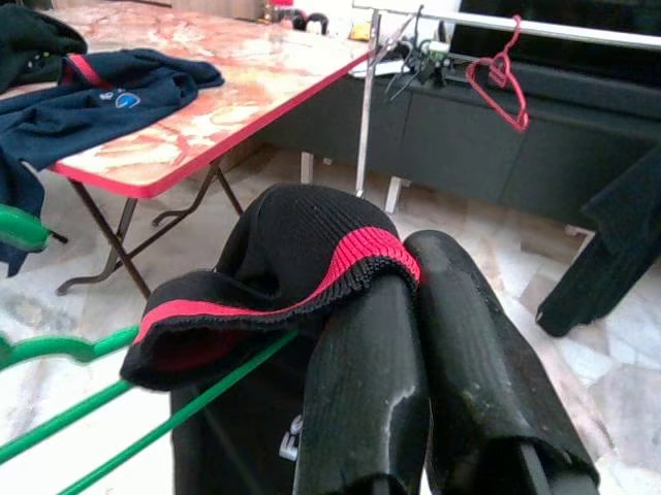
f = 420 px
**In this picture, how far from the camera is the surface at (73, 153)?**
roughly 51.3 centimetres

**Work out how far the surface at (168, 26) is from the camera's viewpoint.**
roughly 106.0 centimetres

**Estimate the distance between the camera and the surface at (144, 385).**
roughly 9.8 centimetres

